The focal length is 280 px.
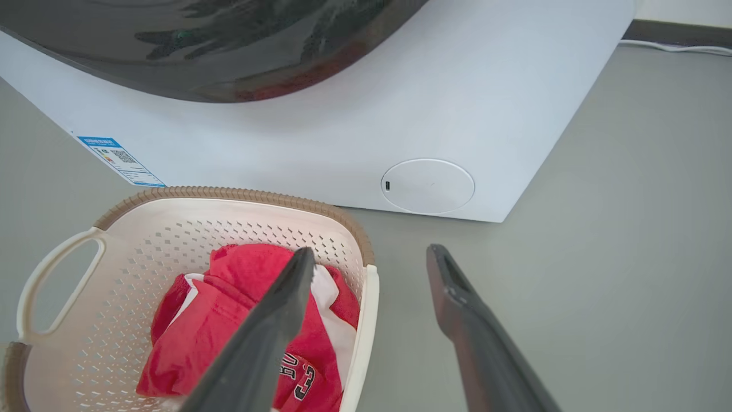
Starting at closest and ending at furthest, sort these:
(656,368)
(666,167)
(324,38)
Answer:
1. (324,38)
2. (656,368)
3. (666,167)

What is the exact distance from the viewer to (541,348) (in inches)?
12.45

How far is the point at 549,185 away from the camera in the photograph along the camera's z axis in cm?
42.5

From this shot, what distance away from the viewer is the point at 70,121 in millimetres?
332

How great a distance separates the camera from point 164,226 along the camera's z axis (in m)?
0.351

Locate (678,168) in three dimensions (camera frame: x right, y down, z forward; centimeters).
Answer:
(48.3, -9.3, 41.5)

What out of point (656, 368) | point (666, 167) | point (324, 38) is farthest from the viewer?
point (666, 167)

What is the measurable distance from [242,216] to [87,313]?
0.200 meters

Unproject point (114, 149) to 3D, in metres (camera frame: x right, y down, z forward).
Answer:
(-0.344, -0.108, 0.373)

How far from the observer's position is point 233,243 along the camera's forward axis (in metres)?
0.364

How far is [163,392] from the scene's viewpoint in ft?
0.920

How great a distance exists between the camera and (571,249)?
371 millimetres

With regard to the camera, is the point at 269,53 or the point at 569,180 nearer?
the point at 269,53

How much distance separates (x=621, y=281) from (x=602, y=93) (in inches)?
15.37

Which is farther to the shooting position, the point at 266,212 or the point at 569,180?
the point at 569,180

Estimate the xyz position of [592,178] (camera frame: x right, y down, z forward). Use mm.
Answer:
(345, -77, 424)

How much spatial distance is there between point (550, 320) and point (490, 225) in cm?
14.1

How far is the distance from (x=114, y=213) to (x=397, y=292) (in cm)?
34.9

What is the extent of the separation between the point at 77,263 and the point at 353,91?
1.757ft

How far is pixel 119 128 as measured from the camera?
0.337 meters

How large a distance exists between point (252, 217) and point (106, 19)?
0.198m

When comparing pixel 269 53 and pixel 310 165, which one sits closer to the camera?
pixel 269 53

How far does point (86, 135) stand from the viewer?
35.1 cm
